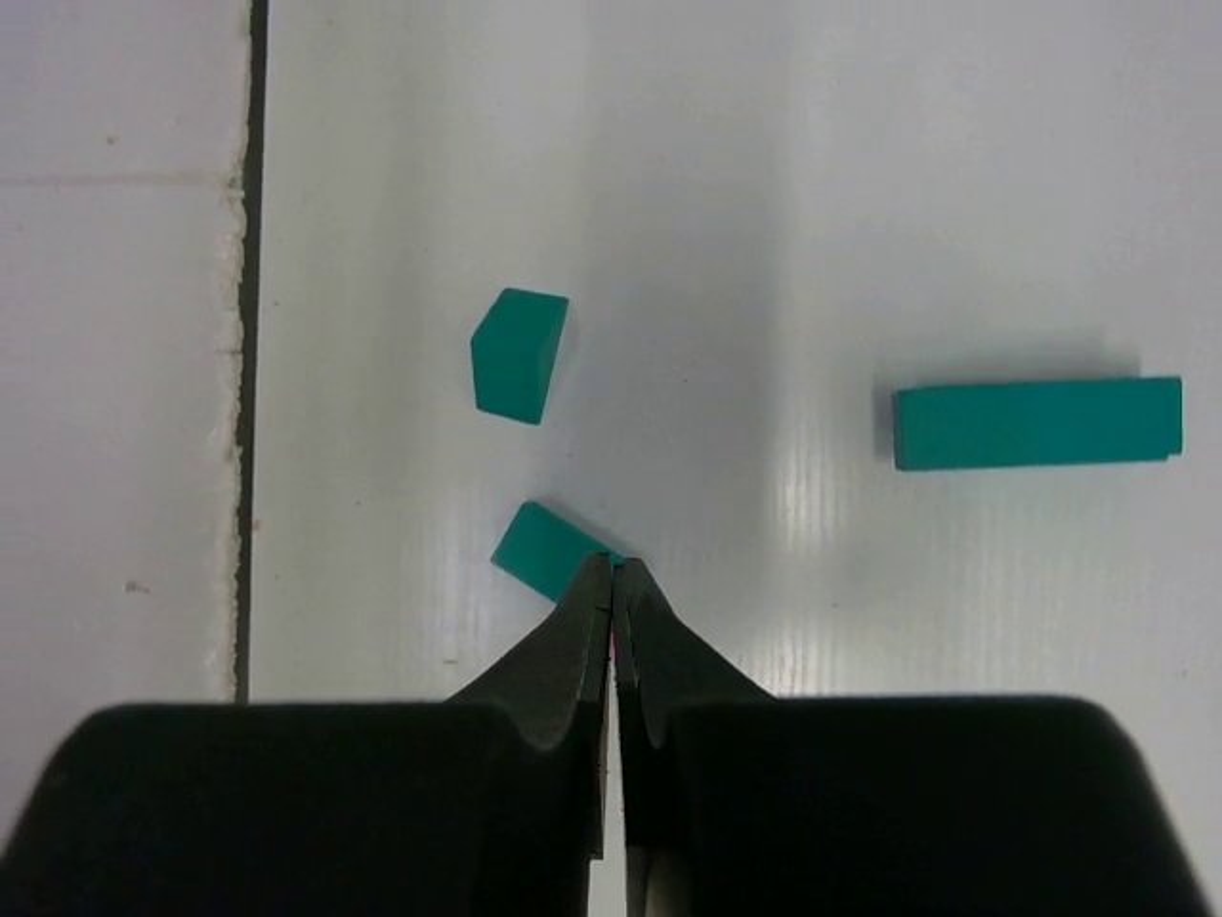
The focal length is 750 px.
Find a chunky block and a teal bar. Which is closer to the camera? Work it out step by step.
Chunky block: at (1083, 421), depth ≈ 22.0 cm
Teal bar: at (541, 553), depth ≈ 26.9 cm
Depths: 22.0 < 26.9
Answer: chunky block
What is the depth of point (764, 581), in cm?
27.0
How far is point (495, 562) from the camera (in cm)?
27.1
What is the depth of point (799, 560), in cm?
26.8
